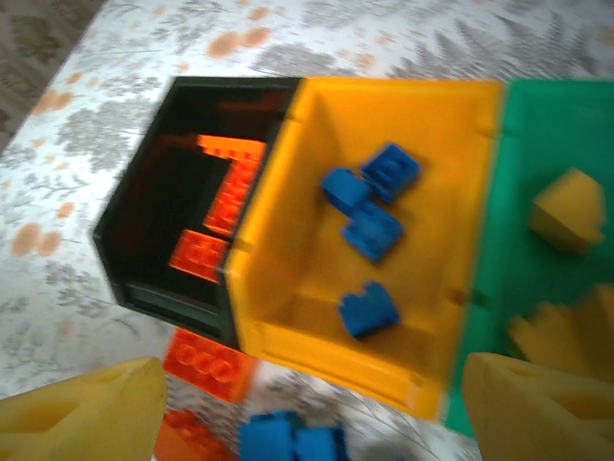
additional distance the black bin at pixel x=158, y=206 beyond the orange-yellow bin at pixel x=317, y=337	8.2 centimetres
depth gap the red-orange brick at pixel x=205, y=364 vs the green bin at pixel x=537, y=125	4.9 centimetres
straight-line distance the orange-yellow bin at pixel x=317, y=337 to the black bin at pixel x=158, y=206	16.9 centimetres
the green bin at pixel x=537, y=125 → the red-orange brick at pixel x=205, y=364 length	25.4 centimetres
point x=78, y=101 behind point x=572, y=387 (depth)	40.9 centimetres
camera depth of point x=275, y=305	24.3 centimetres
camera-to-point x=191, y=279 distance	30.3 centimetres
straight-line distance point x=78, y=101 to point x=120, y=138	12.4 centimetres
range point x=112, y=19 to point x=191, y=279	46.0 centimetres
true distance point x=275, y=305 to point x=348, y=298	4.9 centimetres
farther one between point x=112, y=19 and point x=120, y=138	point x=112, y=19
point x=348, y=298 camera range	22.8 centimetres
